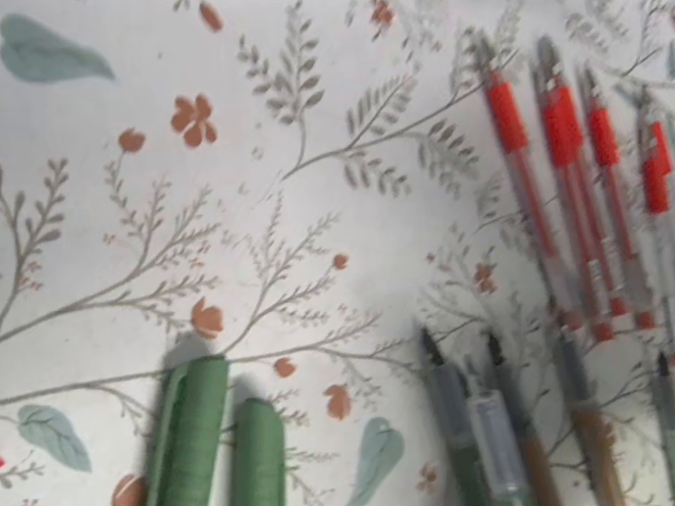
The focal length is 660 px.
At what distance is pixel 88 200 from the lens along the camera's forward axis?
0.186 metres

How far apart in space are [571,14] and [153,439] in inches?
12.59

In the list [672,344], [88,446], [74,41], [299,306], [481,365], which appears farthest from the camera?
[672,344]

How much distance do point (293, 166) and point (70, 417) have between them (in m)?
0.110

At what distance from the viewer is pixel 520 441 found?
27.2cm

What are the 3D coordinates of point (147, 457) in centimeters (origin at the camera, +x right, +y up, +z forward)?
(-5.4, -5.4, 18.2)

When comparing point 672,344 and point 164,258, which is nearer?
point 164,258

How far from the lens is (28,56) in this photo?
18.4 cm

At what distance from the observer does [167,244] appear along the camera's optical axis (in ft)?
0.652

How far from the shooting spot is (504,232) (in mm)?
305

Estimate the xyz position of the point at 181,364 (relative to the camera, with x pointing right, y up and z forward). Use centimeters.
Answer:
(-4.6, -3.1, 18.9)

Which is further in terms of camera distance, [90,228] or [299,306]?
[299,306]

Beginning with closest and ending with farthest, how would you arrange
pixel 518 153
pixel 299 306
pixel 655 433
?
1. pixel 299 306
2. pixel 518 153
3. pixel 655 433

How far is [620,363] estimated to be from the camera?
1.129 ft

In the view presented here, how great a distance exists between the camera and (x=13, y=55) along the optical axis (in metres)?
0.181

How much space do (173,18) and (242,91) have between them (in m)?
0.031

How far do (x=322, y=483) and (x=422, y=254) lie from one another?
96mm

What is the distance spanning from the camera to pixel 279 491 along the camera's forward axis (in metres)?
0.195

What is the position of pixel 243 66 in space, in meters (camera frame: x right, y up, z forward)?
(-0.033, 0.060, 0.230)

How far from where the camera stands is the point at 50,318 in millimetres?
173

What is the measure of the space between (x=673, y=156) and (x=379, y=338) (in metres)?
0.281

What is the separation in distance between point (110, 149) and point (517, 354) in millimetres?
190

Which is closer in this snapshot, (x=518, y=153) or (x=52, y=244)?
(x=52, y=244)
